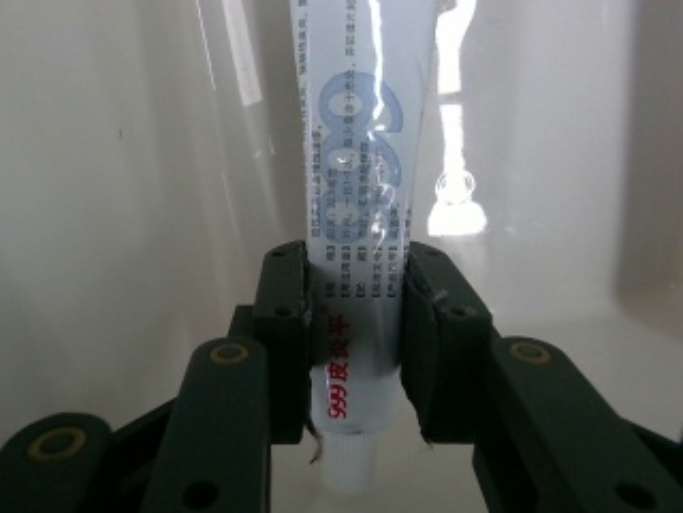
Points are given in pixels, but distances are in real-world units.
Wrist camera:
Please compute the straight-line distance between pixel column 321, row 340 and pixel column 536, row 302.
I'd say 10.4 centimetres.
From this vantage point, how far off is pixel column 656, row 261?
16.6 centimetres.
distance from pixel column 208, row 182 to pixel column 474, row 377?
roughly 11.0 centimetres
